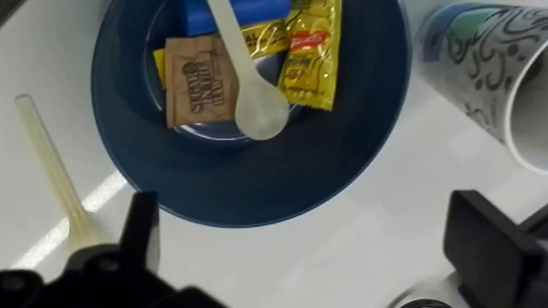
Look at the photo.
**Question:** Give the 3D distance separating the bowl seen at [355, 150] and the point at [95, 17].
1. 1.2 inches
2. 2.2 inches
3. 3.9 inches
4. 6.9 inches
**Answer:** 4

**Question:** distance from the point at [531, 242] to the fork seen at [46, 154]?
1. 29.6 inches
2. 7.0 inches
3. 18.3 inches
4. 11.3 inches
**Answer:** 4

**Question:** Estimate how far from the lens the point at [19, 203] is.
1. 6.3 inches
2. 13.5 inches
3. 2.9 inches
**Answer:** 2

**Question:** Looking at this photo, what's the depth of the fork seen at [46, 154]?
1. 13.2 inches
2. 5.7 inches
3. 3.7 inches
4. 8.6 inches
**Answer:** 1

